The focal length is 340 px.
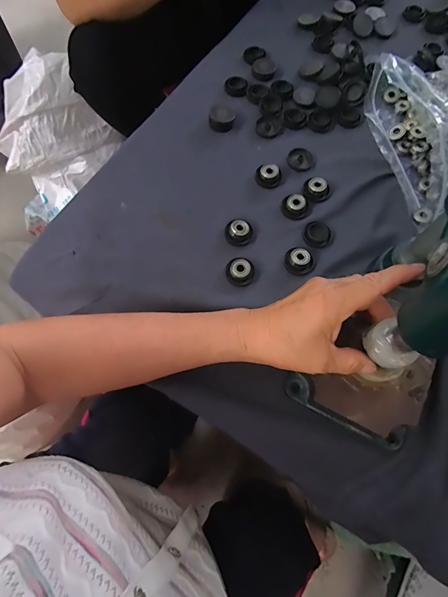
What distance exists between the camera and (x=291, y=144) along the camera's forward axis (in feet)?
1.48

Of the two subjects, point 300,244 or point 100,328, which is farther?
point 300,244

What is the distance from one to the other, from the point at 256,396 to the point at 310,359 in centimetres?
8.6

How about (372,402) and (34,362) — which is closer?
(34,362)

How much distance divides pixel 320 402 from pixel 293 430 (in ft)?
0.14

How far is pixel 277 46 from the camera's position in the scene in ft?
1.76

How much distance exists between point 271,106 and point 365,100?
0.13 metres

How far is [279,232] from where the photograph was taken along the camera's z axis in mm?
401

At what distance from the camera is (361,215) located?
0.41m

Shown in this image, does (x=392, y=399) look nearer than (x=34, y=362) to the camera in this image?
No

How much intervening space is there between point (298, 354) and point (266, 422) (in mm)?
96

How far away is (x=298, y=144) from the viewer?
450mm

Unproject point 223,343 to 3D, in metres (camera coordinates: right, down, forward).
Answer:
(-0.001, 0.038, 0.285)

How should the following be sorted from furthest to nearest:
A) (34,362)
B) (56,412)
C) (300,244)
(56,412)
(300,244)
(34,362)

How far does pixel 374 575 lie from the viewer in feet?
2.30

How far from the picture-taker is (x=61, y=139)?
69.9cm

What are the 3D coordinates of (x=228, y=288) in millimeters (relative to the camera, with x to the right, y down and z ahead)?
(5, -11, 370)

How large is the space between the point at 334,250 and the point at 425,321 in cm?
19.1

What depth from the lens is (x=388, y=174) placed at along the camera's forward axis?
43.3cm

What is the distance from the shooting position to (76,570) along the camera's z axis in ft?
0.67

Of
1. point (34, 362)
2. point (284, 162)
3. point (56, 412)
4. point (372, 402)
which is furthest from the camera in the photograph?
point (56, 412)

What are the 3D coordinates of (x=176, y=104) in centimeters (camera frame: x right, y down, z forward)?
(-6.4, -26.5, 46.3)

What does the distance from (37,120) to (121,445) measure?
640mm
